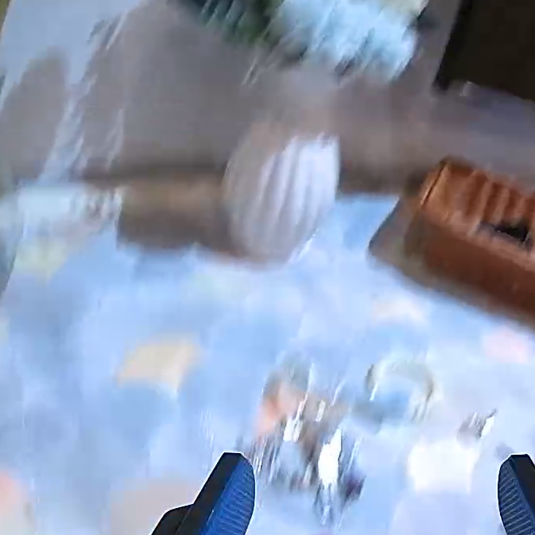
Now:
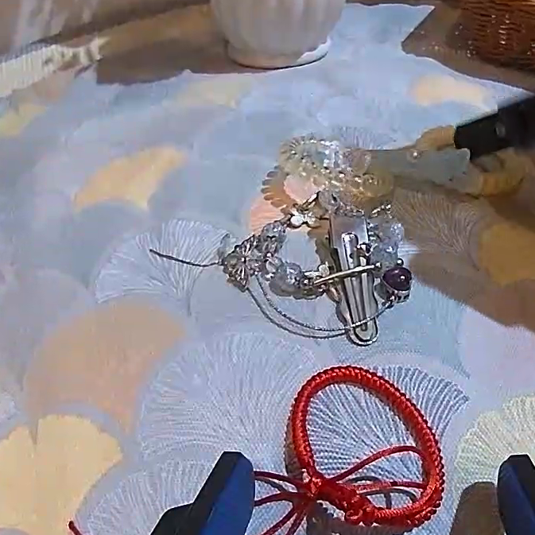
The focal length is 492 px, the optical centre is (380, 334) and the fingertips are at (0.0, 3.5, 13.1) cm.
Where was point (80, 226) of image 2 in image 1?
[125, 401]
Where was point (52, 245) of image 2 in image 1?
[104, 412]
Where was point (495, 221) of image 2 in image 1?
[421, 442]
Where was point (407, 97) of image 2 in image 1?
[369, 318]
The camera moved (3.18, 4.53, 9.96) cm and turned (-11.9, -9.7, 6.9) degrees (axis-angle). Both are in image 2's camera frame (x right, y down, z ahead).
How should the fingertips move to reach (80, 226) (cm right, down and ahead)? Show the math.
Same point in image 1: (125, 401)
Lens distortion: too large to triangulate
Depth ≈ 18.3 cm
Right of the camera ≈ -13.2 cm
Down from the camera ≈ -4.7 cm
From the fingertips = (right, down, depth) − fingertips = (-13.2, -4.7, 18.3) − (0.0, 3.5, 13.1) = (-13.2, -8.2, 5.2) cm
If I closed now, would that point be between the fingertips? no
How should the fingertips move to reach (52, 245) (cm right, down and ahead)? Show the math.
Same point in image 1: (104, 412)
Lens distortion: too large to triangulate
Depth ≈ 17.6 cm
Right of the camera ≈ -14.2 cm
Down from the camera ≈ -3.9 cm
From the fingertips = (right, down, depth) − fingertips = (-14.2, -3.9, 17.6) − (0.0, 3.5, 13.1) = (-14.2, -7.4, 4.5) cm
If I closed now, would that point be between the fingertips? no
